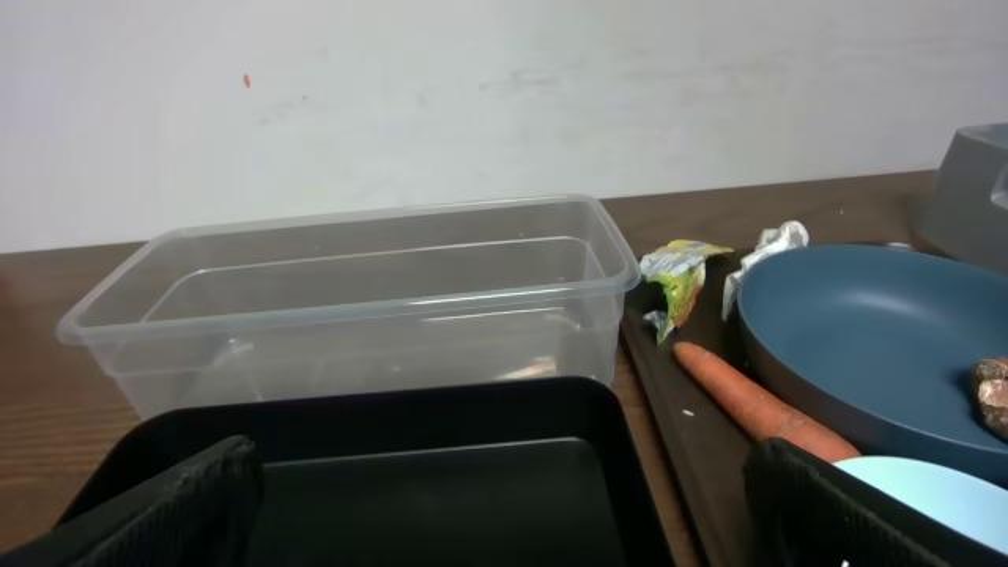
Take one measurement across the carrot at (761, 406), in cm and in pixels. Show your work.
True span ≈ 2.5 cm
Endpoints: (747, 430), (770, 394)
Apparent span = √((770 - 747)² + (430 - 394)²) = 43 px
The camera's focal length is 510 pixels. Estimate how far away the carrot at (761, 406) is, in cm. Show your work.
Distance = focal length · true span / apparent span = 510 · 2.5 / 43 = 29.7 cm
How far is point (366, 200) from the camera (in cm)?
60.2
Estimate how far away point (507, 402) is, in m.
0.29
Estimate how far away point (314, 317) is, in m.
0.26
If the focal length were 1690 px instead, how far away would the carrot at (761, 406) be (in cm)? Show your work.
Distance = focal length · true span / apparent span = 1690 · 2.5 / 43 = 98.3 cm
